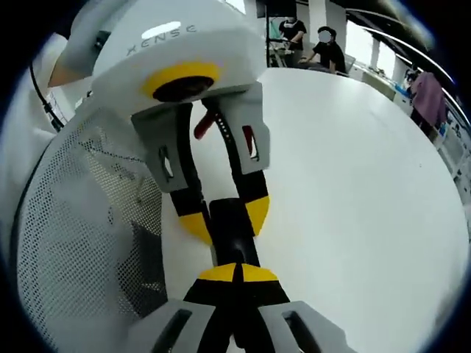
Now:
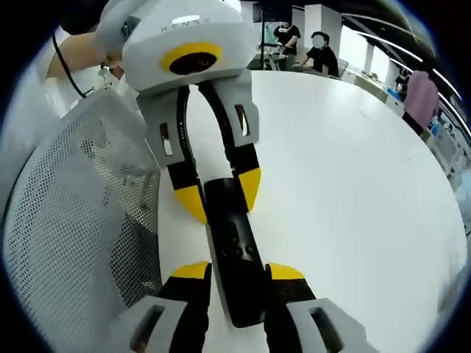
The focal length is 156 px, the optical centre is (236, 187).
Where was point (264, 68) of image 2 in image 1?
[270, 63]
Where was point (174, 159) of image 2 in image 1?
[177, 185]
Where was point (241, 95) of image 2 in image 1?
[249, 114]
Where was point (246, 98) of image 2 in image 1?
[255, 117]
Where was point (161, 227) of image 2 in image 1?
[165, 246]
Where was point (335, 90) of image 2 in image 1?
[344, 89]
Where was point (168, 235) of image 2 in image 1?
[173, 255]
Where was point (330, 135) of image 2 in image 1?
[341, 142]
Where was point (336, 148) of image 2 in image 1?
[347, 158]
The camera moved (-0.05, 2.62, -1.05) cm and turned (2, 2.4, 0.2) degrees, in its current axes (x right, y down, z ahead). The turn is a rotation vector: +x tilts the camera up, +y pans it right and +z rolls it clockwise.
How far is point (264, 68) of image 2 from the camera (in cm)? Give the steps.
In image 1: (270, 63)
Lens distortion: too large to triangulate
Depth ≈ 144.8 cm
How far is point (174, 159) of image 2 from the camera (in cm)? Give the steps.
In image 1: (177, 185)
Lens distortion: small
With the camera's turn undone = (177, 185) rotated by (-2, -2.4, -0.2) degrees = (169, 191)
Disparity in y = 191 − 159 = 32 px
Pixels from centre = 191 − 187 = 4 px
Depth = (focal length × move down − pixels from centre × move ahead) / disparity = (156 × 2.62 − 4 × (-1.05)) / 32 = (408.72 − (-4.2)) / 32 = 412.92 / 32 = 12.9 cm
